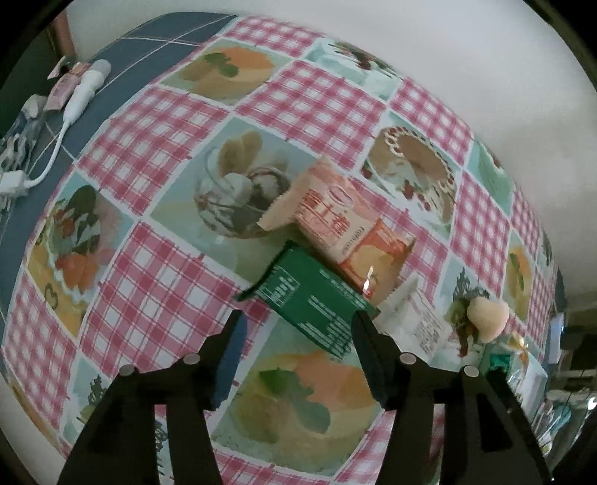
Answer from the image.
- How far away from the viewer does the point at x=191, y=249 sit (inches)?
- Depth: 5.9 in.
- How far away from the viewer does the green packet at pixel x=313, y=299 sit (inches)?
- Depth: 5.3 in.
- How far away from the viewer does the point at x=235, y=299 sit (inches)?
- Depth: 5.9 in.
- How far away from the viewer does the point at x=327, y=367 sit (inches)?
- Depth: 6.0 in.
